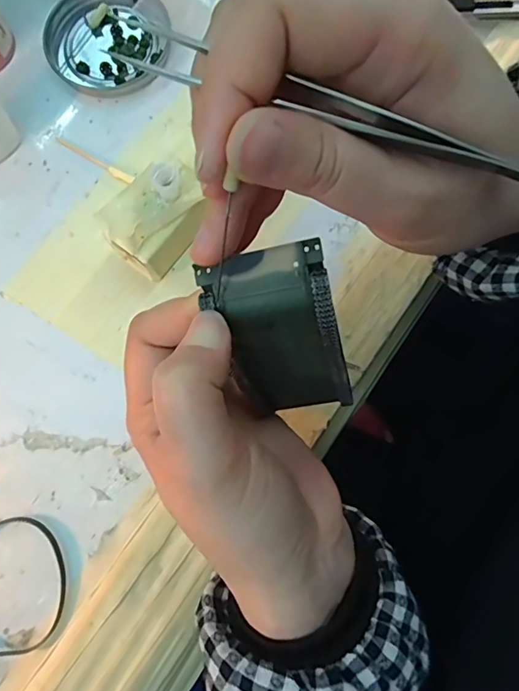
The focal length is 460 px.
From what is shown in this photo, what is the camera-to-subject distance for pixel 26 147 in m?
0.280

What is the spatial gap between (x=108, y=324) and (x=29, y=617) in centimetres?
15.6

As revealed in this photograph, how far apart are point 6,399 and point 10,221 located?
10.6 centimetres

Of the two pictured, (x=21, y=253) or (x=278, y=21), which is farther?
(x=21, y=253)

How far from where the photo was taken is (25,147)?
0.280 meters

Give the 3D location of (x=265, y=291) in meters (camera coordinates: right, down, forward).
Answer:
(0.002, -0.018, 0.152)

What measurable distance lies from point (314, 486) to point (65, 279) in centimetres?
18.4

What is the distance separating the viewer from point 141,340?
0.563ft

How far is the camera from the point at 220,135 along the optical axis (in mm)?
111

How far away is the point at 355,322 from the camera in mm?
259

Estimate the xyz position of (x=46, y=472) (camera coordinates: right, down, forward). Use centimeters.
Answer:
(-11.5, 6.9, 25.1)

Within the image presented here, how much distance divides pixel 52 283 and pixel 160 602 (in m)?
0.182

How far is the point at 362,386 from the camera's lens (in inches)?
10.20

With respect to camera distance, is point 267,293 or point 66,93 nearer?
point 267,293

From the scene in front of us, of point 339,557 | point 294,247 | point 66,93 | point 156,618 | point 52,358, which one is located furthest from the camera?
point 66,93

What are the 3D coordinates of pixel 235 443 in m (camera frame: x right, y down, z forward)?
(-0.007, 0.030, 0.144)

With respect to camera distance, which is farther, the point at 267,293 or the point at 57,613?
the point at 57,613

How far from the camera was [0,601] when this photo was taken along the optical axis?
24.1cm

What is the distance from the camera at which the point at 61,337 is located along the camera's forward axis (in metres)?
0.262

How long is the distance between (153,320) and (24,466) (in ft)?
0.458

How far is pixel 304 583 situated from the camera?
6.58 inches

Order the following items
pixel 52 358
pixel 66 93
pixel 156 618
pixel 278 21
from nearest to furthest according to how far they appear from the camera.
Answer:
pixel 278 21 → pixel 156 618 → pixel 52 358 → pixel 66 93

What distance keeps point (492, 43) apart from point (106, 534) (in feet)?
1.205
